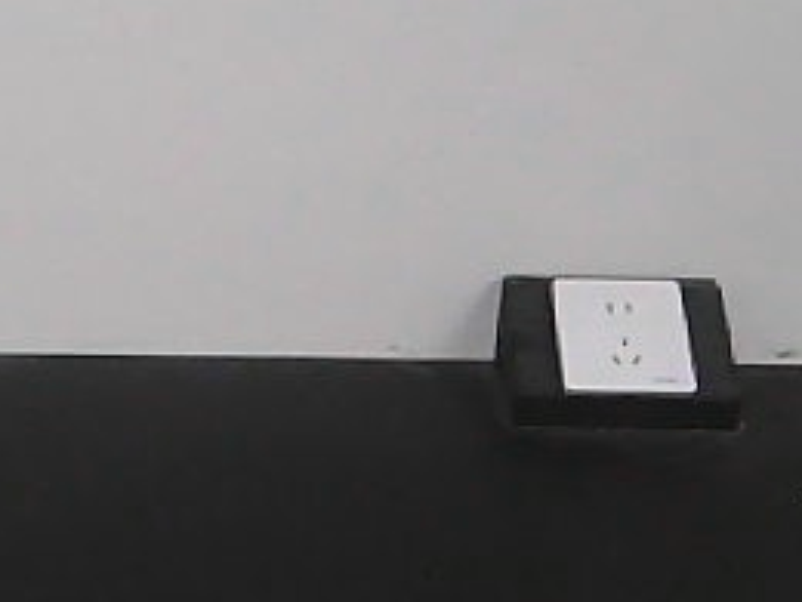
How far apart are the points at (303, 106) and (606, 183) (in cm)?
21.0
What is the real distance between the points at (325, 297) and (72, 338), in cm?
18.3
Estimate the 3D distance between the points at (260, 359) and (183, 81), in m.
0.209
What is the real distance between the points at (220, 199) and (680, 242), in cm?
31.6
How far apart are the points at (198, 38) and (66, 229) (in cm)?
16.6
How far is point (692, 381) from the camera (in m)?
0.992
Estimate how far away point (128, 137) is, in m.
1.025
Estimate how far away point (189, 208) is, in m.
1.047
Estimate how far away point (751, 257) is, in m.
1.048
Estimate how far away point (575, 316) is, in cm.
101.1
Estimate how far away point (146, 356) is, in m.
1.090
